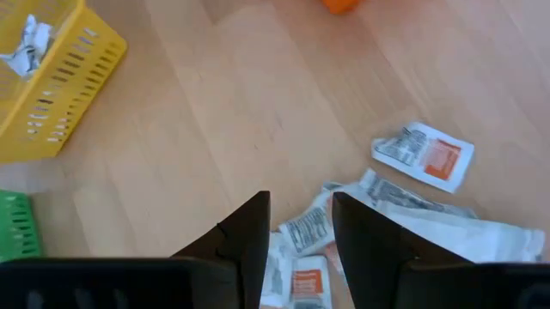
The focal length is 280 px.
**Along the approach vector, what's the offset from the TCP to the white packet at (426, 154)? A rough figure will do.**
0.06 meters

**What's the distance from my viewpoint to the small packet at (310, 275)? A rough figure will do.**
0.18 meters

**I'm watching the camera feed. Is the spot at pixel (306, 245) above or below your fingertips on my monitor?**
below

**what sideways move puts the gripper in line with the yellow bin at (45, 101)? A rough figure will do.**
left by 0.18 meters

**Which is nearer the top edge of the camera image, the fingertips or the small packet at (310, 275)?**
the fingertips

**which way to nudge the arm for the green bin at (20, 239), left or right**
left

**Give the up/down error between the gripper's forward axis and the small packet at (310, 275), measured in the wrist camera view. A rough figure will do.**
down by 0.08 meters

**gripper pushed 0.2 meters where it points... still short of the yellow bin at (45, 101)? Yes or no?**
no

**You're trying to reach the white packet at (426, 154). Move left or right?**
right

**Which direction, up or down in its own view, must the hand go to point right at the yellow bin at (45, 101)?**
up

